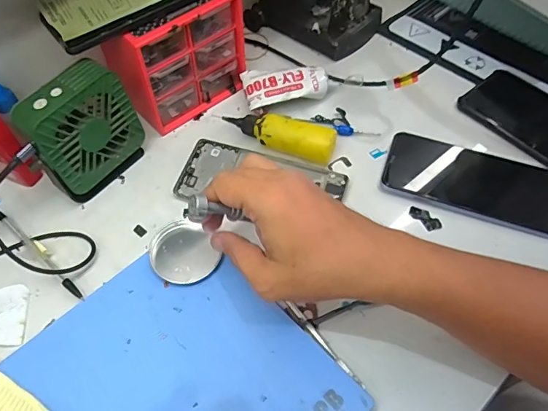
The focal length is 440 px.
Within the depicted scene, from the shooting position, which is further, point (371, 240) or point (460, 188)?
point (460, 188)

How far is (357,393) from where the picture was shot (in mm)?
329

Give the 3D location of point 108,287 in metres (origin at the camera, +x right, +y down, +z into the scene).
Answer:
(-0.147, 0.073, 0.377)

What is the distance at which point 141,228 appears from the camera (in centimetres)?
41.6

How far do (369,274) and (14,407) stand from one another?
281 millimetres

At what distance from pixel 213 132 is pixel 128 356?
24.3 centimetres

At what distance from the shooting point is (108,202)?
17.11 inches

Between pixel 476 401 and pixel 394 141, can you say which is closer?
pixel 476 401

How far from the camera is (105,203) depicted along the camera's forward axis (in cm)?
43.4

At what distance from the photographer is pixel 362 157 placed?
18.43 inches

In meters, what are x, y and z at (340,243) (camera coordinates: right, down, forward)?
(0.042, 0.024, 0.283)

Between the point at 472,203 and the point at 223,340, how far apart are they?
0.26 meters

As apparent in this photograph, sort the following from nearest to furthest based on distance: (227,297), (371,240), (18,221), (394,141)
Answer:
(371,240), (227,297), (18,221), (394,141)

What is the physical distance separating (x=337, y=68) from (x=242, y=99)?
13.4cm

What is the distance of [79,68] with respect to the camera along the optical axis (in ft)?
1.25

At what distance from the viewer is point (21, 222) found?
41.6 cm

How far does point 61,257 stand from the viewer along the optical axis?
0.40 m

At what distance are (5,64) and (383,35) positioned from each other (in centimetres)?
44.4

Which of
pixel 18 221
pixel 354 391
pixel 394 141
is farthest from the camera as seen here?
pixel 394 141

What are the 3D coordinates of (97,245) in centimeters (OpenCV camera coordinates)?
(-16.8, 3.9, 40.6)

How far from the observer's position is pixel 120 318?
360 mm

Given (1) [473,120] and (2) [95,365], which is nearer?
(2) [95,365]

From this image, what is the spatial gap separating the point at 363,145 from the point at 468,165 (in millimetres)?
103
